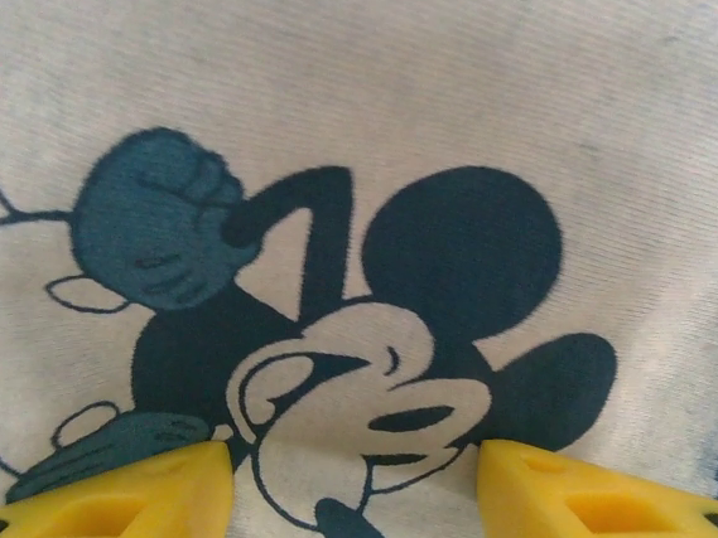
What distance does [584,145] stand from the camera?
7.3cm

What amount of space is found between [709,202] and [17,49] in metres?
0.10

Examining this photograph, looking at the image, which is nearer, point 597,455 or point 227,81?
point 227,81

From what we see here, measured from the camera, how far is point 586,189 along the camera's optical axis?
0.247 ft

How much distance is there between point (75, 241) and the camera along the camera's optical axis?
0.07 m

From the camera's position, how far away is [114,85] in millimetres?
64

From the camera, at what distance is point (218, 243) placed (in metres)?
0.07

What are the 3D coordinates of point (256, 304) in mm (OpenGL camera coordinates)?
(-16, -6, -77)

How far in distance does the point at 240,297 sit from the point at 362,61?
3.9 cm

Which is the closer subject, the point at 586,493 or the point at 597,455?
the point at 586,493

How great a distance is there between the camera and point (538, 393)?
0.09m

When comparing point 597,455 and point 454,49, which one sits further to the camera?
point 597,455

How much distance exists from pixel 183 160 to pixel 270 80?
1.6 cm

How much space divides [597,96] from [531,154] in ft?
0.04

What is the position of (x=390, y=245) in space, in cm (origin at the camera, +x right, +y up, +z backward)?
(0.5, 0.4, -7.6)

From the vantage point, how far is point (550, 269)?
0.08 metres

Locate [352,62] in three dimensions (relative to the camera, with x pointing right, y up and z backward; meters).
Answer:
(-0.001, 0.028, -0.066)

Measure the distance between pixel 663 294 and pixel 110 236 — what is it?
0.09 metres

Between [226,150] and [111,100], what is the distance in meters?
0.02

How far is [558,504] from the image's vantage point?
66mm

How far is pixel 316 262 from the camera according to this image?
7.6 cm
